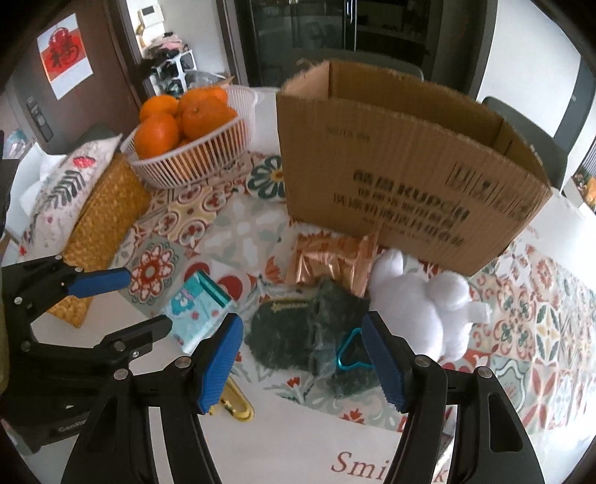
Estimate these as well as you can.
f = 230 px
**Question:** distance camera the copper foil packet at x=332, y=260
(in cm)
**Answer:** 20.4 centimetres.

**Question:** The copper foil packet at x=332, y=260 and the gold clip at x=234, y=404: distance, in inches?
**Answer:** 6.1 inches.

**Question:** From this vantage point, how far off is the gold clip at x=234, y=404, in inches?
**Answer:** 6.2 inches.

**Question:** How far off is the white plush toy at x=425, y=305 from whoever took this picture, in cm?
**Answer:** 14.2 centimetres.

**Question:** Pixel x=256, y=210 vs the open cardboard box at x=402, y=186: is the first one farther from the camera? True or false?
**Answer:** True.

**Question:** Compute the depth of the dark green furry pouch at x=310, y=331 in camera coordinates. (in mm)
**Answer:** 172 millimetres.

